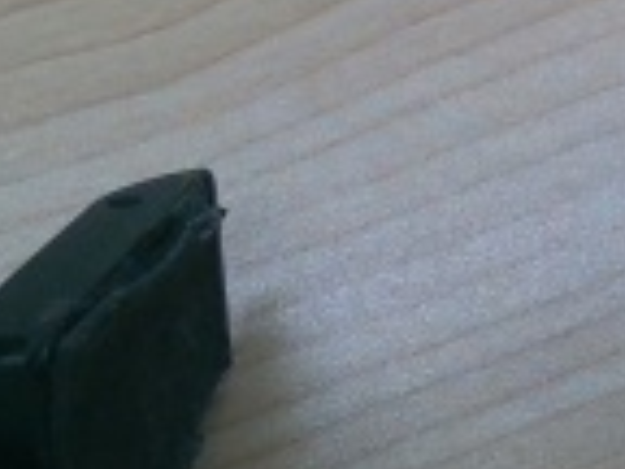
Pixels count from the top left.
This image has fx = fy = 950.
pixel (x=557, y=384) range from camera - 10.6 cm.
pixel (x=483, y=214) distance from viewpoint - 11.7 cm.
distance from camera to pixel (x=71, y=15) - 13.8 cm.
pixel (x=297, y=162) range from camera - 12.3 cm.
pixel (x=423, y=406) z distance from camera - 10.8 cm.
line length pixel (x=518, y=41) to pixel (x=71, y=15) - 6.3 cm.
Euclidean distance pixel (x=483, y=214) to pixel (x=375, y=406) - 2.7 cm.
